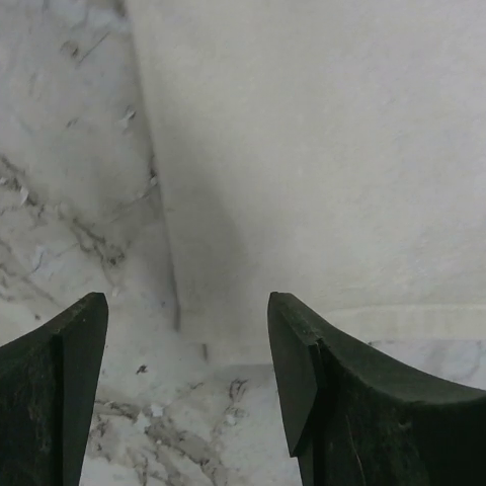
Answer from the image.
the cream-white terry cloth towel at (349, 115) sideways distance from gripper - right 63mm
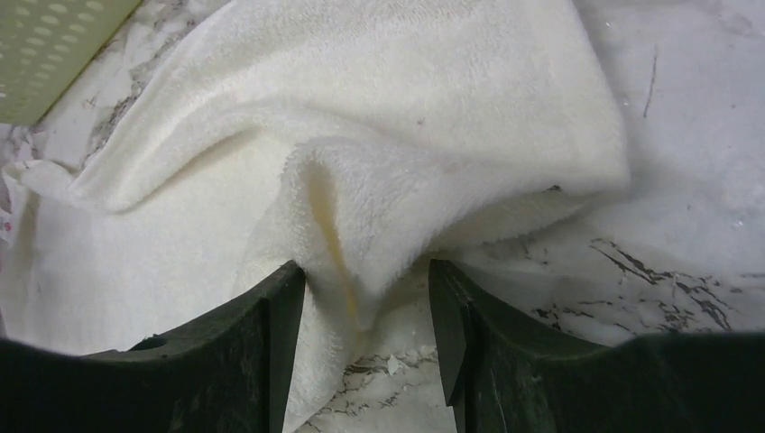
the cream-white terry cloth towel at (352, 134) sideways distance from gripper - left 7mm
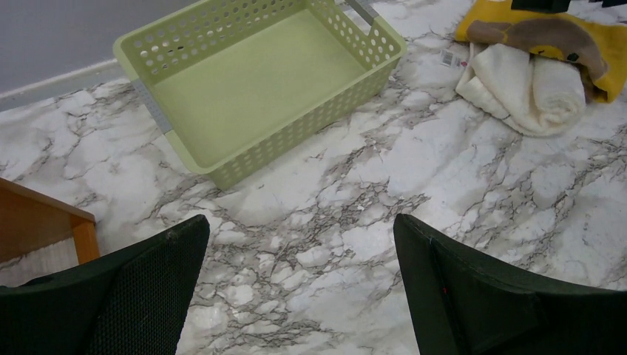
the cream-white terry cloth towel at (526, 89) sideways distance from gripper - right 291mm
